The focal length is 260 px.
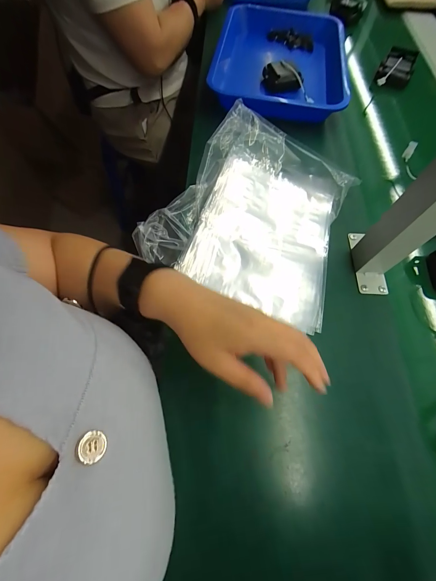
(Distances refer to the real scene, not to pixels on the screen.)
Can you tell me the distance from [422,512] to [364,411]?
4.24 inches

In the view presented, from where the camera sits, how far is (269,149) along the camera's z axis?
1.430ft

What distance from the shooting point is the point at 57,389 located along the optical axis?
16.8 cm

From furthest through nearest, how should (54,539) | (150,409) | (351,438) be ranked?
(351,438) > (150,409) > (54,539)

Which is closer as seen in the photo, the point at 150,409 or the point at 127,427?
the point at 127,427

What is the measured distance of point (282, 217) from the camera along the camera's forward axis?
39.9 centimetres

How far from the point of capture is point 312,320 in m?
0.340

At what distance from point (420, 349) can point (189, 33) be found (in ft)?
2.647

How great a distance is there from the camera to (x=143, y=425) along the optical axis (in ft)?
0.674

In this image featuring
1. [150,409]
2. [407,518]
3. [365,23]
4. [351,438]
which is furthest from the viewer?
[365,23]

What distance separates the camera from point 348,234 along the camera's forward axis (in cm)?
39.9

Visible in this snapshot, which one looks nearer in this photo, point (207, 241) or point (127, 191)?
point (207, 241)

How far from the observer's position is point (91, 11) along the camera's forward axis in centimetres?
49.7

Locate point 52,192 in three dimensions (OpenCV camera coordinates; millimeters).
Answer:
(-871, -520, 1364)

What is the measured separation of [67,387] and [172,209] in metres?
0.281

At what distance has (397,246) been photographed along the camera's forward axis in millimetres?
311

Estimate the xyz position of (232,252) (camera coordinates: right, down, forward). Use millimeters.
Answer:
(22, -56, 369)

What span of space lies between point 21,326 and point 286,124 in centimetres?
58.0

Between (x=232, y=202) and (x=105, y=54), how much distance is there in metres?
0.546

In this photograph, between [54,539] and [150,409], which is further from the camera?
[150,409]

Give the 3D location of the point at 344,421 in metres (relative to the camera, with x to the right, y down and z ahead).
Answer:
(0.177, 0.182, 0.373)

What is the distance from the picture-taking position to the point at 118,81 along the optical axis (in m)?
0.651

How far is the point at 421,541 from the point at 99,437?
352mm
